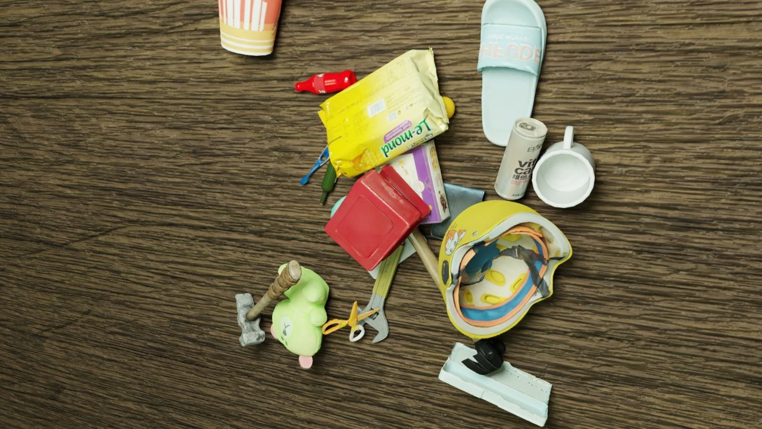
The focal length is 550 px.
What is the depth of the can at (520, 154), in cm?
90.1
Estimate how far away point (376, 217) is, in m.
0.94
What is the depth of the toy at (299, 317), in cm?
115.6
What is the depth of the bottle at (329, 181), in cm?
108.4
